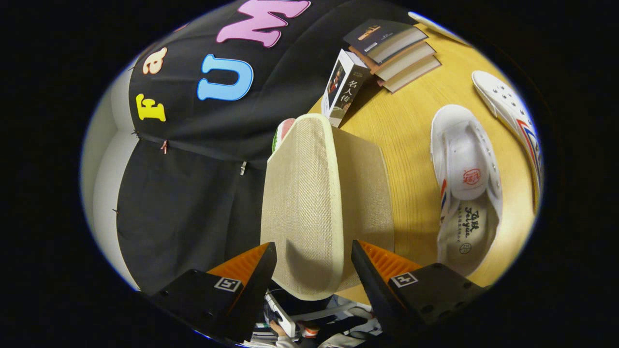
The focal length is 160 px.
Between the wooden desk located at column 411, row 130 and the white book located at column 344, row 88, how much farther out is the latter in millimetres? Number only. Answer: 52
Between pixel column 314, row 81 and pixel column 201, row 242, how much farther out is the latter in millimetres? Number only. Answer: 222
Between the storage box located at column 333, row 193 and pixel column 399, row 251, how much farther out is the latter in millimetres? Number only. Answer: 67
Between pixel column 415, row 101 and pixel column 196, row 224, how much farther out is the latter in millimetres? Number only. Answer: 626
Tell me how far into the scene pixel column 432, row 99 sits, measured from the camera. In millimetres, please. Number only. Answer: 194
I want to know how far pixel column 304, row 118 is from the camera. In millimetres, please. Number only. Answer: 207
